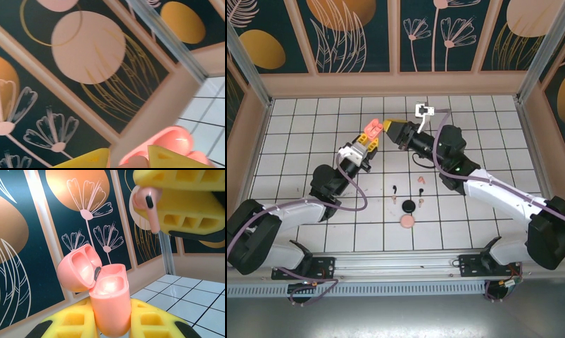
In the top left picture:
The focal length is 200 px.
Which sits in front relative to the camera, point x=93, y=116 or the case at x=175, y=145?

Looks like the case at x=175, y=145.

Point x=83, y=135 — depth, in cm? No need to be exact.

The camera is 68cm from point x=83, y=135.

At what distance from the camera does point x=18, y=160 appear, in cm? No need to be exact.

Around 62cm.

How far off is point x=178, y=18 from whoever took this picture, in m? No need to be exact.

0.69m or so.

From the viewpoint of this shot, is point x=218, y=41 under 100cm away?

yes

